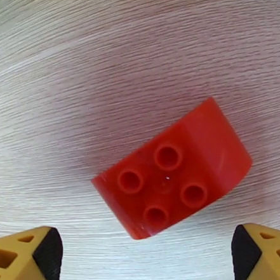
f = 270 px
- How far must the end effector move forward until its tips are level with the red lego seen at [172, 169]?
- 7 mm
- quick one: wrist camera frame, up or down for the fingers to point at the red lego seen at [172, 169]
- up
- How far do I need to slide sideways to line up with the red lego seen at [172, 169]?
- 7 mm right
